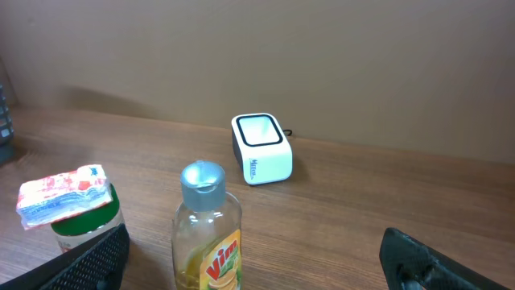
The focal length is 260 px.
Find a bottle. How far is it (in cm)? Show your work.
Position in the image: (206, 232)
Opposite edges: (173, 224), (240, 225)
Span in pixels = √((240 - 173)² + (225 - 224)²) = 67 px
Actual span ≈ 5.1 cm
Distance = focal length · actual span / span in pixels = 260 · 5.1 / 67 = 19.8 cm
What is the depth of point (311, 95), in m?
0.586
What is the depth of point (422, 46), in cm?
48.5
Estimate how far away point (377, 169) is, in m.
0.507
